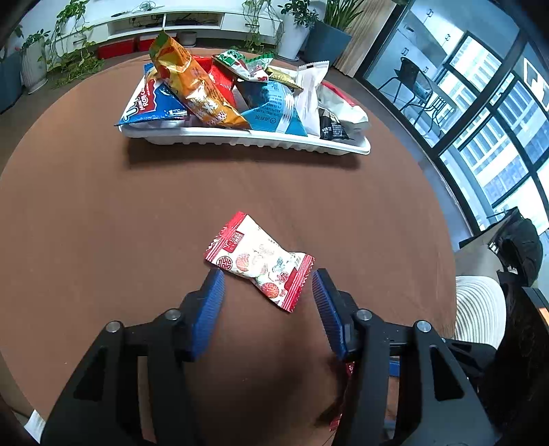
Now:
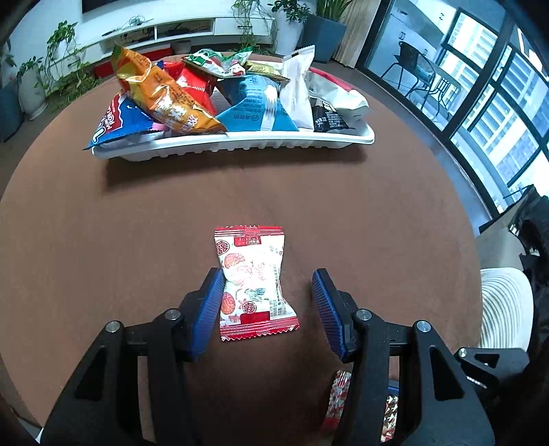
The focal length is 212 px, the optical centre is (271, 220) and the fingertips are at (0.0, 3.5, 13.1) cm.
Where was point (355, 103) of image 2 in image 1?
[358, 117]
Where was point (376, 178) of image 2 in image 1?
[370, 185]
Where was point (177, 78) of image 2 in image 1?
[207, 73]
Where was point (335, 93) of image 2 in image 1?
[341, 107]
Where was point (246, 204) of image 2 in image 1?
[259, 198]
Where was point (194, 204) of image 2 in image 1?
[214, 189]
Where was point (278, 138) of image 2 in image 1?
[289, 140]
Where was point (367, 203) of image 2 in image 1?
[360, 205]
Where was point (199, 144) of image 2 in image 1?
[221, 136]
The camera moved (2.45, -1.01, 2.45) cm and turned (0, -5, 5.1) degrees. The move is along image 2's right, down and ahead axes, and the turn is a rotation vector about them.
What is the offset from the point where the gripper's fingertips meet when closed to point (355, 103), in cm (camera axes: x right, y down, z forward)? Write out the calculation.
Match in image 1: (358, 117)
Lens distortion: large, but it mostly cancels out here
Without the rotation = (358, 117) rotated by (0, 5, -5.1) degrees = (370, 105)
Disparity in x = 370 - 355 = 15 px
Pixels from centre = 370 - 271 = 99 px
Depth = (focal length * move right - pixels from centre * move ahead) / disparity = (212 * 2.45 - 99 * 2.45) / 15 = (519.4 - 242.55) / 15 = 276.85 / 15 = 18.5 cm
Right of the camera ≈ 8.9 cm
Down from the camera ≈ -12.4 cm
Offset = (right, down, depth) - fingertips = (8.9, -12.4, 18.5) - (0.0, 3.5, 13.1) = (8.9, -15.9, 5.4) cm
Would the fingertips close on that exact spot? no
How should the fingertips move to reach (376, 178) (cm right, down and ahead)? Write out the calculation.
Match in image 1: (370, 185)
Lens distortion: too large to triangulate
Depth by eye ≈ 21.7 cm
Right of the camera ≈ 12.1 cm
Down from the camera ≈ -4.8 cm
Offset = (right, down, depth) - fingertips = (12.1, -4.8, 21.7) - (0.0, 3.5, 13.1) = (12.1, -8.3, 8.6) cm
Would the fingertips close on that exact spot? no
